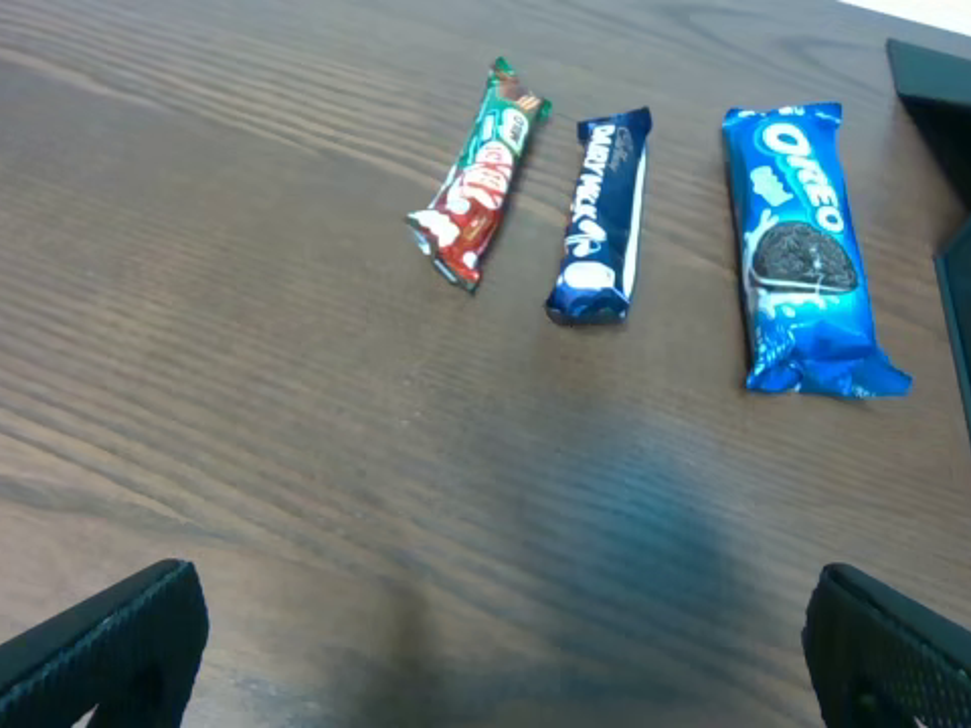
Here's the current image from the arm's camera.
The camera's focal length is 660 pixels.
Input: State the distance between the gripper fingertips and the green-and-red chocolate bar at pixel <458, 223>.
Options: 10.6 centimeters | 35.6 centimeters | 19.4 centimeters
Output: 19.4 centimeters
